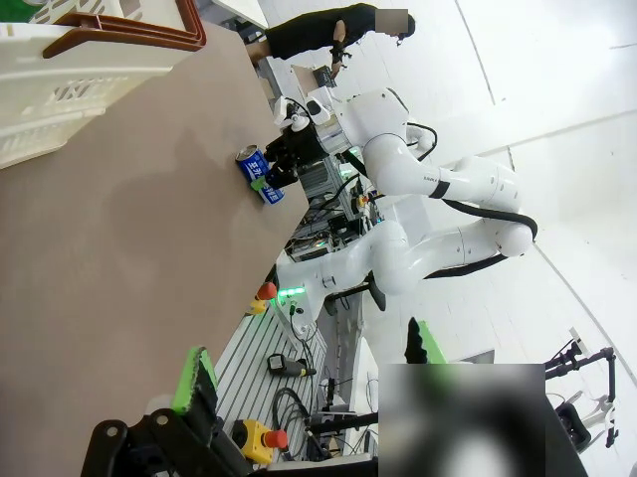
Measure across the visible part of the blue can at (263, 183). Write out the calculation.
Actual size ≈ 13.5 cm
Endpoints: (245, 148), (273, 203)
Size in pixels = √((273 − 245)² + (203 − 148)²) = 62 px
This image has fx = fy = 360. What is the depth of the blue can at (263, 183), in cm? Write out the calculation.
Distance from the camera = focal length × actual size ÷ size in pixels = 360 × 13.5 ÷ 62 = 78.4 cm
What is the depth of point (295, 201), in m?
0.992
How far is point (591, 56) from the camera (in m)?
3.212
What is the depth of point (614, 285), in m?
3.001
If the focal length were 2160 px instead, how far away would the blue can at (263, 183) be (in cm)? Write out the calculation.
Distance from the camera = focal length × actual size ÷ size in pixels = 2160 × 13.5 ÷ 62 = 470.3 cm
